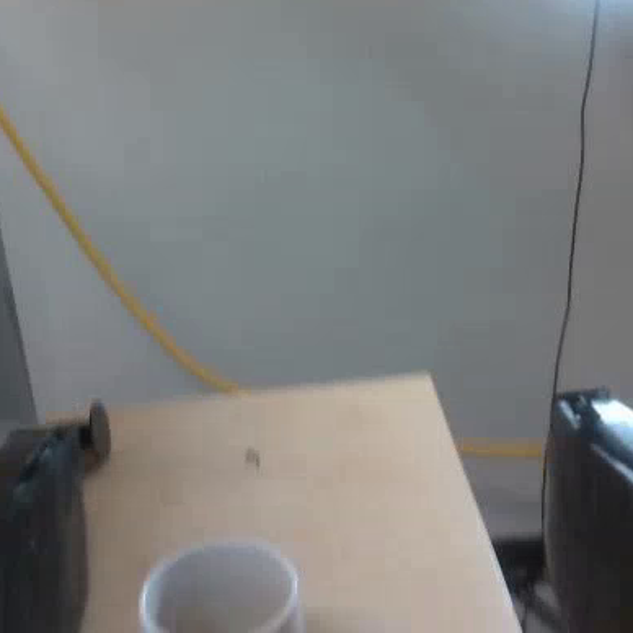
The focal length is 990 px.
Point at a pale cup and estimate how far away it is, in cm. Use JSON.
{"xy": [221, 588], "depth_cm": 56.0}
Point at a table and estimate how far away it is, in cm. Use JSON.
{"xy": [362, 447], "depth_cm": 78.2}
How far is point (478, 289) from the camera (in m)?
1.40
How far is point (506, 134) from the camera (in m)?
1.33
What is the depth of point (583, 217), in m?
1.37
